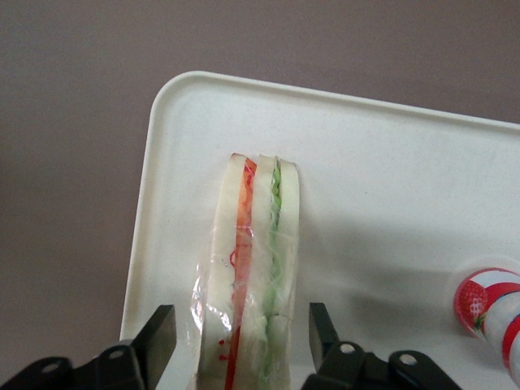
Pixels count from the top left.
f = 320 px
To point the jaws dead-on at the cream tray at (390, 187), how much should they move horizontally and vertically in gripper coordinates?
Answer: Right: 10.0cm, then up: 5.1cm.
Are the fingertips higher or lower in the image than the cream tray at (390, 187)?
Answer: Lower.
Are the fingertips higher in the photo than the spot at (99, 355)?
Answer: Yes.
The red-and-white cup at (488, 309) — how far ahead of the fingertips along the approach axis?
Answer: Approximately 2.1cm.
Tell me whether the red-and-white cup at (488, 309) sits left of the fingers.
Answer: No.
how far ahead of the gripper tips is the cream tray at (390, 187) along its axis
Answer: Approximately 6.1cm.
